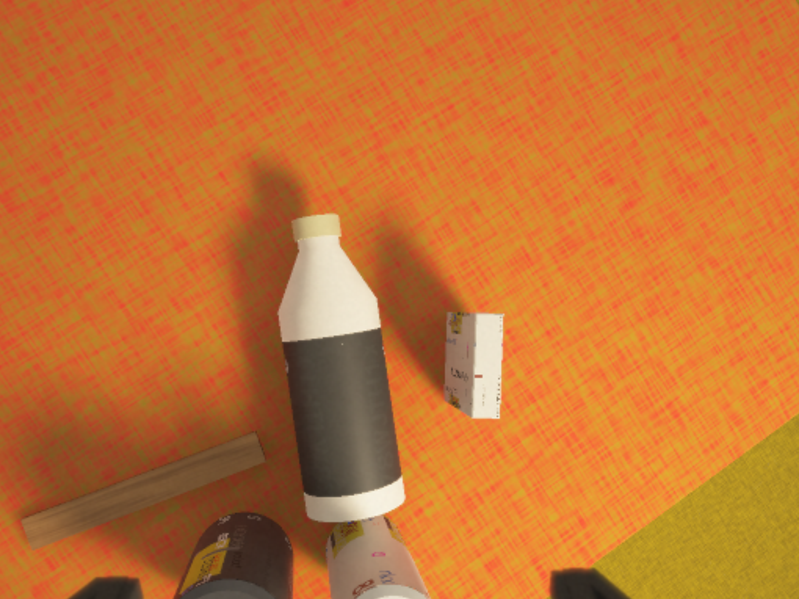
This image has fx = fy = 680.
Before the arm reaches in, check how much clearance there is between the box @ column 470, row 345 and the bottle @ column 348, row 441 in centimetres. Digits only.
4.0
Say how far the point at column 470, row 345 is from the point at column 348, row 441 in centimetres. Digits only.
9.2
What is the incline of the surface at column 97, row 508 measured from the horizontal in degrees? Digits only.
0
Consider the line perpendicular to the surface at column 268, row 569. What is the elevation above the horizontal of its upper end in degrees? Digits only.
0
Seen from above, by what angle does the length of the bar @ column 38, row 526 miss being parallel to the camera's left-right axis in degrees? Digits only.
20
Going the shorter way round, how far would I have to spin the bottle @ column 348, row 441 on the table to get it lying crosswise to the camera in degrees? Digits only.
82
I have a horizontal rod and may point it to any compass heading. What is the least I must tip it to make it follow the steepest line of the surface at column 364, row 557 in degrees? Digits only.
90
